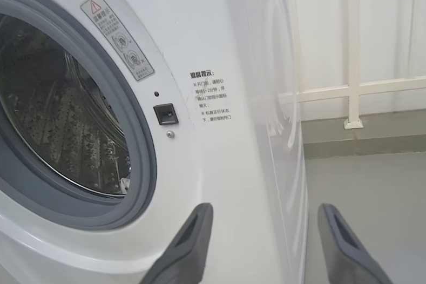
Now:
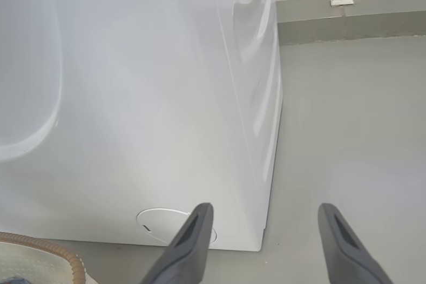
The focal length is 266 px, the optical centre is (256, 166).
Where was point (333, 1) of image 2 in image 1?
[346, 125]
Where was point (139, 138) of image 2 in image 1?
[225, 267]
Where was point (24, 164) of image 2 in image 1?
[137, 275]
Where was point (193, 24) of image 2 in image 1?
[270, 221]
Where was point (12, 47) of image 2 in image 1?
[159, 213]
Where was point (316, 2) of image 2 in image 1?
[332, 125]
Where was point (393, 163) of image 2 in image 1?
[405, 271]
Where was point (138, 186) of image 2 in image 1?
out of view
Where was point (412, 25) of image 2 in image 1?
[413, 144]
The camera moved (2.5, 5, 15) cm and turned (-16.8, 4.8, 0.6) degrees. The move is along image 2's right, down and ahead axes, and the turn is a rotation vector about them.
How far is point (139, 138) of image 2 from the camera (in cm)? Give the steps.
In image 1: (225, 267)
Lens distortion: small
With the camera's turn undone = (225, 267) rotated by (16.8, -4.8, -0.6) degrees = (205, 186)
Disparity in x = 205 - 139 = 66 px
Pixels from centre = 205 - 256 = -51 px
Depth = (focal length * move right - pixels from centre * move ahead) / disparity = (266 * 2.5 - (-51) * 15) / 66 = (665 - (-765)) / 66 = 1430 / 66 = 21.7 cm
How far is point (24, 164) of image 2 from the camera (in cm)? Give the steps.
In image 1: (137, 275)
Lens distortion: too large to triangulate
Estimated depth: about 26.6 cm
